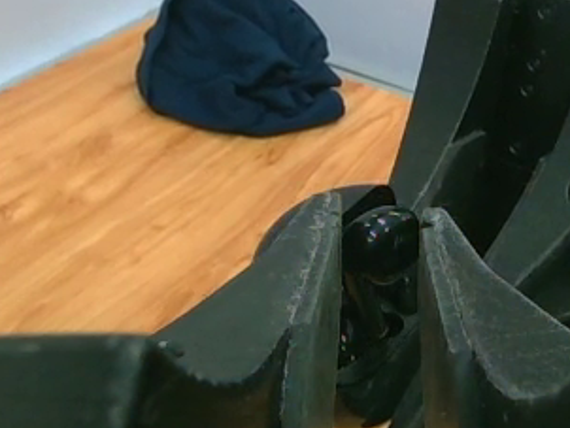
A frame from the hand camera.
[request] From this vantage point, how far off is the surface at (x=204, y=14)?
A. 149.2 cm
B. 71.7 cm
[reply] B
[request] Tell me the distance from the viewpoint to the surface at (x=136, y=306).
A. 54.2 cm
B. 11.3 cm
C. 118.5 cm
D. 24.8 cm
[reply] A
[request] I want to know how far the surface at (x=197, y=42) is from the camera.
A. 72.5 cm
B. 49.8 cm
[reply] A
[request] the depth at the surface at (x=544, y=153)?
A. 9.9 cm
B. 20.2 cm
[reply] B
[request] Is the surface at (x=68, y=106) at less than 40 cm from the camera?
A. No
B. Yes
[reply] A
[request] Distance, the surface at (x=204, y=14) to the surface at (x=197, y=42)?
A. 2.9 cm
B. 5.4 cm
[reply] A
